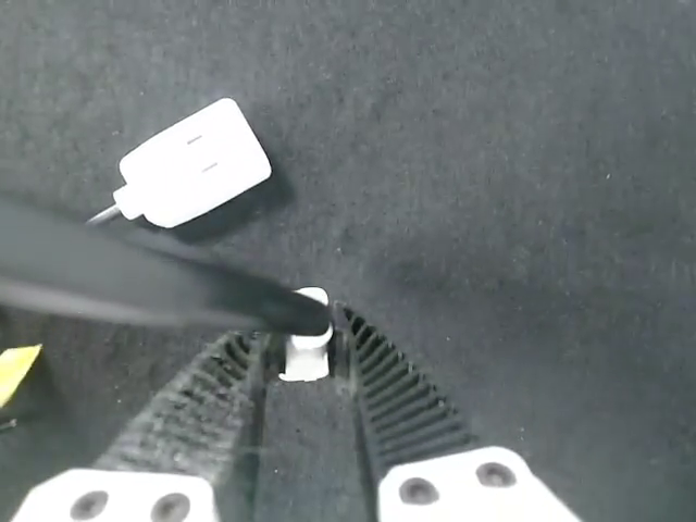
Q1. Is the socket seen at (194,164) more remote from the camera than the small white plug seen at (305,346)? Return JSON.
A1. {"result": true}

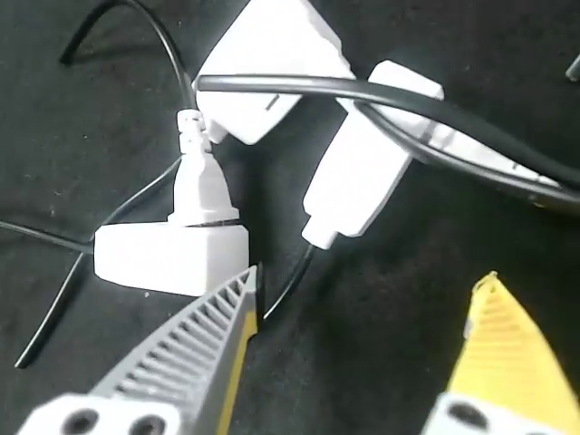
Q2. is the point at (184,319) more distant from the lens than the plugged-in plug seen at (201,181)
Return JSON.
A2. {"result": false}

